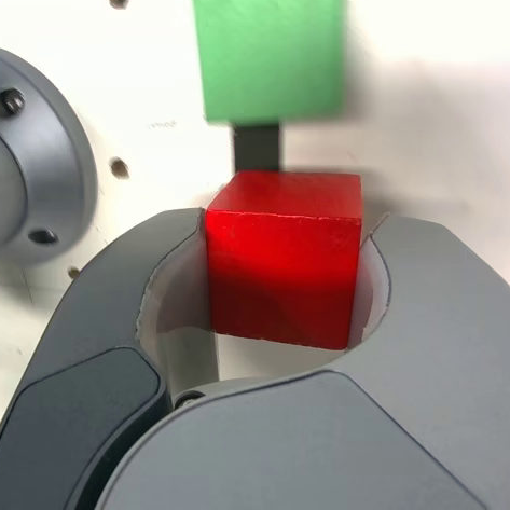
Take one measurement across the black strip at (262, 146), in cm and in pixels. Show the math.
Real size ≈ 1.9 cm
Endpoints: (233, 148), (280, 146)
Size in the image = √((280 − 233)² + (148 − 146)²) = 47 px
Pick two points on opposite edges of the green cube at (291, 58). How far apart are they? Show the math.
Real size ≈ 3.9 cm
Endpoints: (200, 58), (344, 58)
Size in the image = 344 − 200 = 144 px
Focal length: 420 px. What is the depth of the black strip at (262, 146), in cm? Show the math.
Depth = focal length × real size ÷ size in the image = 420 × 1.9 ÷ 47 = 17.0 cm
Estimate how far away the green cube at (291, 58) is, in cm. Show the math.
Depth = focal length × real size ÷ size in the image = 420 × 3.9 ÷ 144 = 11.4 cm
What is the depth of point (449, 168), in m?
0.151
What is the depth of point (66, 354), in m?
0.076
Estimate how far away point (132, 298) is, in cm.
8.7
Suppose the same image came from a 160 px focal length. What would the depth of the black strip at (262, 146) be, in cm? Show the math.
Depth = focal length × real size ÷ size in the image = 160 × 1.9 ÷ 47 = 6.5 cm
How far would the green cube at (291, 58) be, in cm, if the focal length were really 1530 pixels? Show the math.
Depth = focal length × real size ÷ size in the image = 1530 × 3.9 ÷ 144 = 41.4 cm
